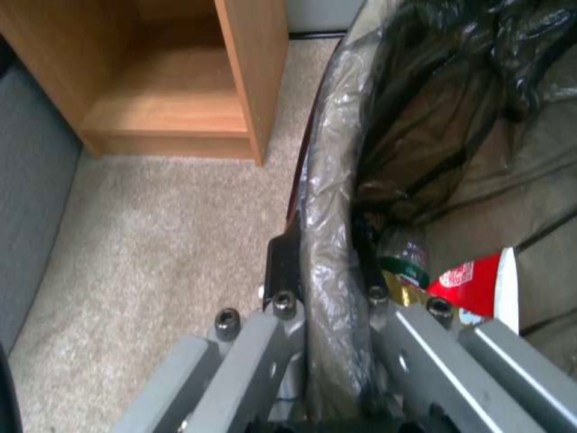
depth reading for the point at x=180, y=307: 49.6 centimeters.
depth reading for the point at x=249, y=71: 47.4 centimeters.
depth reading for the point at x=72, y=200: 60.9 centimeters.
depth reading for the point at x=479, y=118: 20.2 centimeters.
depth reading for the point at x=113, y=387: 45.2 centimeters.
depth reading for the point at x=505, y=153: 21.3 centimeters.
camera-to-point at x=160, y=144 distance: 61.8 centimeters.
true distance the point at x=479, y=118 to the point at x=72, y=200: 71.0 centimeters.
